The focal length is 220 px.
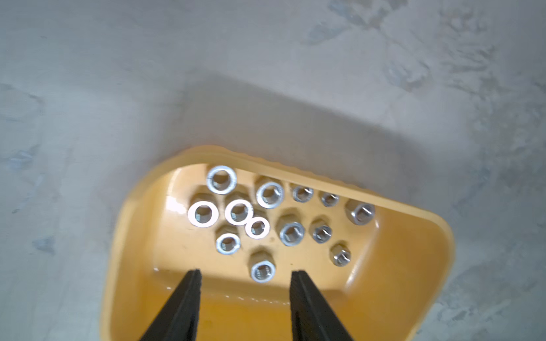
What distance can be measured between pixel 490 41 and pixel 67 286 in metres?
0.42

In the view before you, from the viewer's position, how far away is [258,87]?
0.17 meters

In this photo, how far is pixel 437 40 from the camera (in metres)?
0.20

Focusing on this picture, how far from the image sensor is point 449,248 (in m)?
0.18

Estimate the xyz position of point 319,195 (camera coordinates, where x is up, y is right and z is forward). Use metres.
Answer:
(-0.021, 0.041, 0.213)

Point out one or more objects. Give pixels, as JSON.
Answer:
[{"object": "yellow storage box", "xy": [133, 225]}]

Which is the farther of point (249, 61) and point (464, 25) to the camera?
point (464, 25)

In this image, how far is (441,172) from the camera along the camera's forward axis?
9.76 inches

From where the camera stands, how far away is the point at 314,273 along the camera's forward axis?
24.6cm

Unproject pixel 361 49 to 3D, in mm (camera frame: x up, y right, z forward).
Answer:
(92, 70, 183)

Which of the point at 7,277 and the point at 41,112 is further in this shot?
the point at 7,277

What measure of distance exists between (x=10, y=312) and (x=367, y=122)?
347 mm

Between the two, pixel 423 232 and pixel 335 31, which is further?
pixel 423 232

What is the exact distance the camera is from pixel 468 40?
0.21 metres

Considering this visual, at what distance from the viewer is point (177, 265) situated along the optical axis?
0.646 feet

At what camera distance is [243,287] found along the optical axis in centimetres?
22.6

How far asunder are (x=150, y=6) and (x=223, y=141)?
0.10m

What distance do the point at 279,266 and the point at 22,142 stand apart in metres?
0.23
